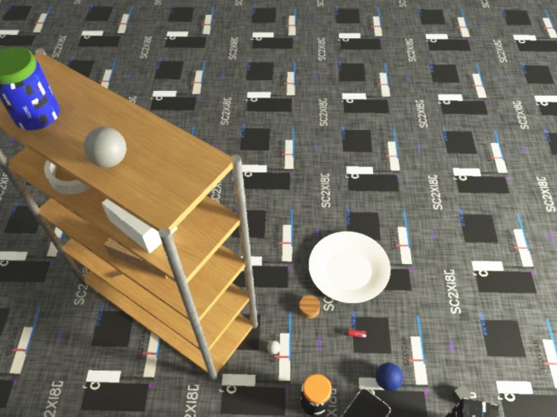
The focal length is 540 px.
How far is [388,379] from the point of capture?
1139mm

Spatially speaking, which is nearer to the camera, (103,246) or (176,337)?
(103,246)

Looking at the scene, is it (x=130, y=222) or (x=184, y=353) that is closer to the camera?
(x=130, y=222)

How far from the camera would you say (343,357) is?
122.3 cm

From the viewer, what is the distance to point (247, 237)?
93.8cm

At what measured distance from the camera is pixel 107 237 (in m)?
1.05

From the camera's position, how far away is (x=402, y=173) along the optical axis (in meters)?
1.53

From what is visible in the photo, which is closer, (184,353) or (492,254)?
(184,353)

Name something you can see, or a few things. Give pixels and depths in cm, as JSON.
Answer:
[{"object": "ball", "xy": [389, 376], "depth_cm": 113.9}, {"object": "block", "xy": [461, 394], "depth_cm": 114.8}, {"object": "cylinder", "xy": [309, 306], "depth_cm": 126.7}, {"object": "jar", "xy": [316, 395], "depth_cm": 107.2}]

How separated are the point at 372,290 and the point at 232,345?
14.16 inches

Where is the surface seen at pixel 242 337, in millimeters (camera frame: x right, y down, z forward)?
(-83, 298, 1240)

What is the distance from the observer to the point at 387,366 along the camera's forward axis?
3.790 ft

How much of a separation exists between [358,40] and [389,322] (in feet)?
3.42

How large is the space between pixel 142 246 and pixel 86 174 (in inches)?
6.06

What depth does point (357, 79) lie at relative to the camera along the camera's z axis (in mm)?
1756

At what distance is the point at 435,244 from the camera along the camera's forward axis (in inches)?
54.83

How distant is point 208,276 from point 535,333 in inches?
31.13

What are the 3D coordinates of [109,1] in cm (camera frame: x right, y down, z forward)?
(-63.3, -77.9, 201.4)
